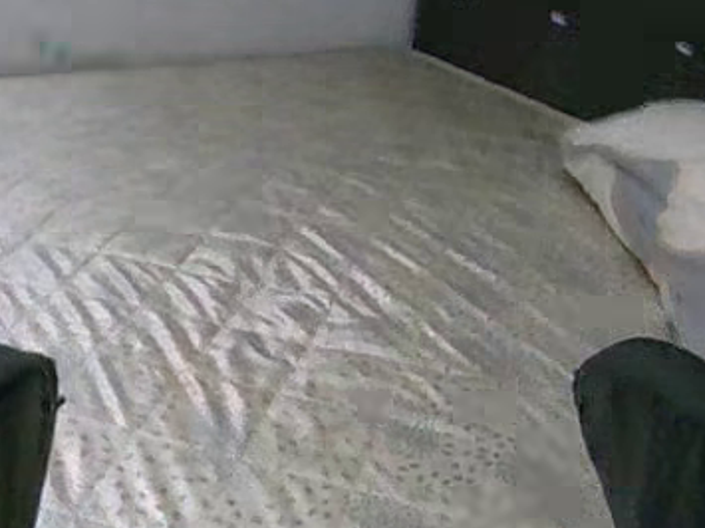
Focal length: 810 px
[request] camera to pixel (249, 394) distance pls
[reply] approx. 722 mm
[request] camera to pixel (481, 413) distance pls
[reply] approx. 739 mm
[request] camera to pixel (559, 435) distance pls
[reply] approx. 725 mm
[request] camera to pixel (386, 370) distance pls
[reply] approx. 780 mm
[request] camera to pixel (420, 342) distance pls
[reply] approx. 830 mm
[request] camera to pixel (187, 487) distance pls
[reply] approx. 610 mm
